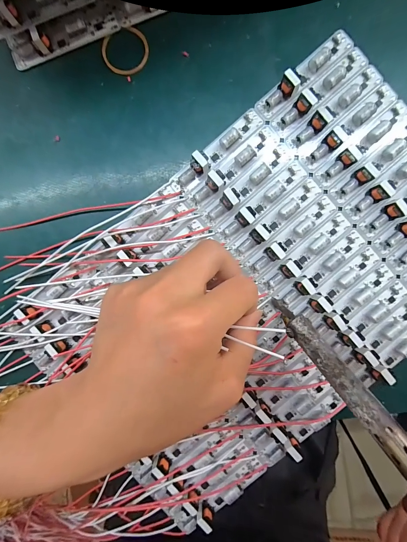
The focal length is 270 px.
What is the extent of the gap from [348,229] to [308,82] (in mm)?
101

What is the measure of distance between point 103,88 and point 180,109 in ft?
0.180

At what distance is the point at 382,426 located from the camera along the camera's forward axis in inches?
4.72

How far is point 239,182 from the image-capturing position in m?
0.179

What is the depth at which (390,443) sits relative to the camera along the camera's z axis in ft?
0.383

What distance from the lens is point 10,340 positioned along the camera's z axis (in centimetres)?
18.5

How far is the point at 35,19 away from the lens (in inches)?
6.51

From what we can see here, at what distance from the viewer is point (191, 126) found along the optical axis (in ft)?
0.594

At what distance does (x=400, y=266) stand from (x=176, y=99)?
0.189 m

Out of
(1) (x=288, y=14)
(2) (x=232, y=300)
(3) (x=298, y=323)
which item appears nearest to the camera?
(2) (x=232, y=300)

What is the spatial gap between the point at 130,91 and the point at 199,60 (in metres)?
0.051

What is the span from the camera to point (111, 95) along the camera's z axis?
181 millimetres

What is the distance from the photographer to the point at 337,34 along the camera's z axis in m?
0.176

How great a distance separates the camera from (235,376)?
131mm

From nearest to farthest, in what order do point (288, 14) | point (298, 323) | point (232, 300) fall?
point (232, 300)
point (298, 323)
point (288, 14)

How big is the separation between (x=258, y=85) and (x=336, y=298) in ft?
0.500

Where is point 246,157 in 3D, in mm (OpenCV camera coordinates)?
(27, -73, 172)

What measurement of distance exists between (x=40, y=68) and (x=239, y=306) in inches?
8.20

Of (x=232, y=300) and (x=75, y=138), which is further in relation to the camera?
(x=75, y=138)

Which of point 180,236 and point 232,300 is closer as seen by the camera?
point 232,300

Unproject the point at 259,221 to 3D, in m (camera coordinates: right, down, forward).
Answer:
(0.038, -0.034, 0.181)

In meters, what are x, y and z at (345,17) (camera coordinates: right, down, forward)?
(0.095, -0.170, 0.178)
